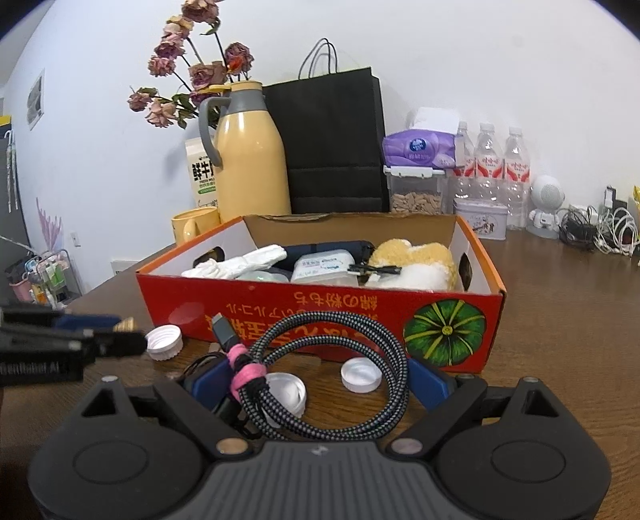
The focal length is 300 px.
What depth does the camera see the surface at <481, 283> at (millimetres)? 218 millimetres
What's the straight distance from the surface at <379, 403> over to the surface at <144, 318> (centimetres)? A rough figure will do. 30 centimetres
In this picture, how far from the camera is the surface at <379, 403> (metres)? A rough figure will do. 0.19 metres
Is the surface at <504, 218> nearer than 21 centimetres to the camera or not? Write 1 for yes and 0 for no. 0
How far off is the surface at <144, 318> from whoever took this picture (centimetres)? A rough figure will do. 33 centimetres
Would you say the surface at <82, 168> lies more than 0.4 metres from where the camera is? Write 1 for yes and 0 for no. 1
